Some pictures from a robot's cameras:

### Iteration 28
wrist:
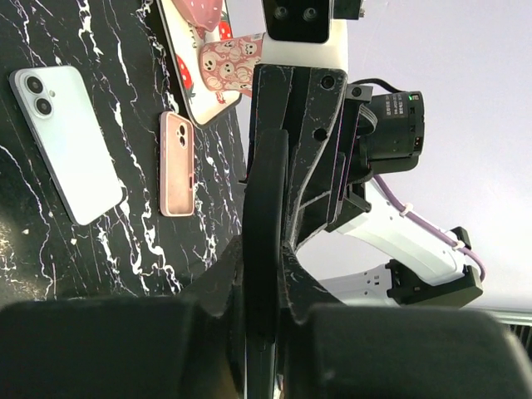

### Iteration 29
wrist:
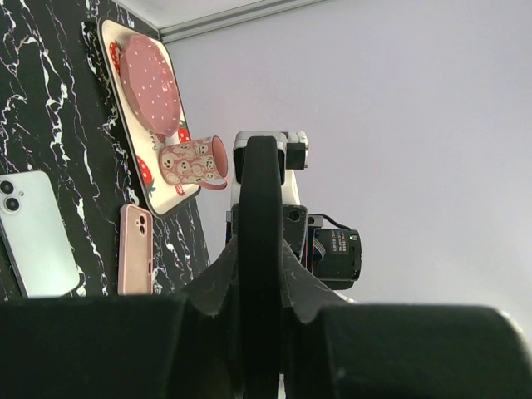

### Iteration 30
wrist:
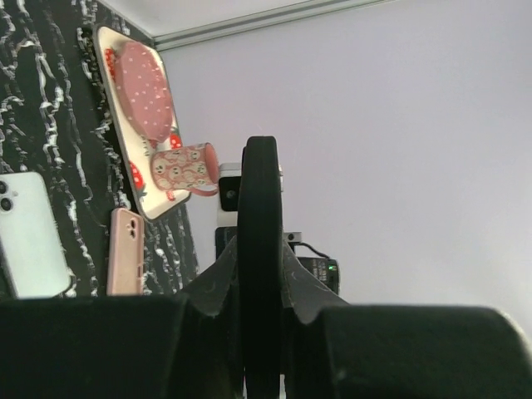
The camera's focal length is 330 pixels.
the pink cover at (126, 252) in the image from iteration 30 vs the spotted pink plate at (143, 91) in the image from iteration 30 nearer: The pink cover
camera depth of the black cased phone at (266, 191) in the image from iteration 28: 4.1 inches
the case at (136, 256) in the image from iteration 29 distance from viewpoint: 20.8 inches
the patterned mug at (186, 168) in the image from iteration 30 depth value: 25.3 inches
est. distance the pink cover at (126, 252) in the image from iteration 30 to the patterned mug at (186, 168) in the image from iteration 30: 7.8 inches
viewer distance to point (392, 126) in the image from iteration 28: 10.5 inches
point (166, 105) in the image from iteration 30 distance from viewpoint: 28.7 inches
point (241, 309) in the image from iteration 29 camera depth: 3.4 inches
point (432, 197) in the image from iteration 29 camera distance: 30.9 inches
